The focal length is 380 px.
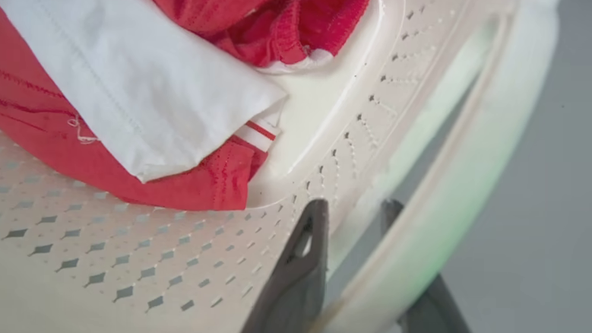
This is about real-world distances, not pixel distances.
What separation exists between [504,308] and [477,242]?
8.4 cm

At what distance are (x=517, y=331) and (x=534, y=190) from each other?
16.6 cm

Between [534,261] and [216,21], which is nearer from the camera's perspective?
[216,21]

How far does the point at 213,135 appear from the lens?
0.233 meters

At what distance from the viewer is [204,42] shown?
23.5 centimetres

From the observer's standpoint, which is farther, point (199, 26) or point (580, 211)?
point (580, 211)

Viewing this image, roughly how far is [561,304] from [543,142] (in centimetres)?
19.3

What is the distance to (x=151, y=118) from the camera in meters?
0.225

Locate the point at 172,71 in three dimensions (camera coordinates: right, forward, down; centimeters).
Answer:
(-7.1, 23.0, -5.5)

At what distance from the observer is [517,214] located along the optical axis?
0.398m

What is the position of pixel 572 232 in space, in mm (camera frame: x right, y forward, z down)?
(321, 390, 76)

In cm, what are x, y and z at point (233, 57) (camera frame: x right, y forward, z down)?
(-3.8, 23.9, -6.7)

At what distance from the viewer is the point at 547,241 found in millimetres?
393

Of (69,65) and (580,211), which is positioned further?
(580,211)

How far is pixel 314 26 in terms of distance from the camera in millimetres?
232

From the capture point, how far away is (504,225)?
39.9 centimetres

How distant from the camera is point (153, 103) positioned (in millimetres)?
227

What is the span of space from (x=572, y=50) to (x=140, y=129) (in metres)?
0.455

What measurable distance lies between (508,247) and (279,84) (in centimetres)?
33.2

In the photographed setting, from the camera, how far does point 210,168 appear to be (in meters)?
0.232

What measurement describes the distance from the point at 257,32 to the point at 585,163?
397mm
